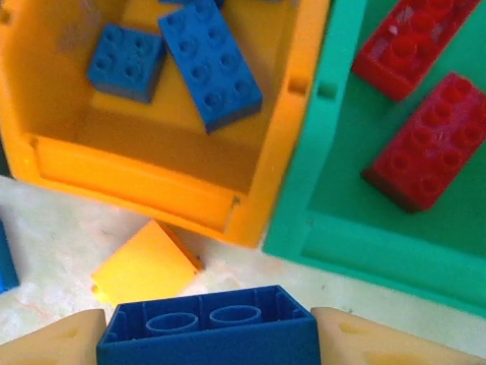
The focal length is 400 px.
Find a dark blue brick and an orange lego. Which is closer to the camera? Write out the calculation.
Dark blue brick: at (225, 93), depth ≈ 19.5 cm
Orange lego: at (153, 266), depth ≈ 17.4 cm
Depths: 17.4 < 19.5
Answer: orange lego
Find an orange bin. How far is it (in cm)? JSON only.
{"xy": [115, 165], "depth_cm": 17.0}
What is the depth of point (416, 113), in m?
0.187
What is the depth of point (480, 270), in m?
0.150
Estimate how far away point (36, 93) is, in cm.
17.1
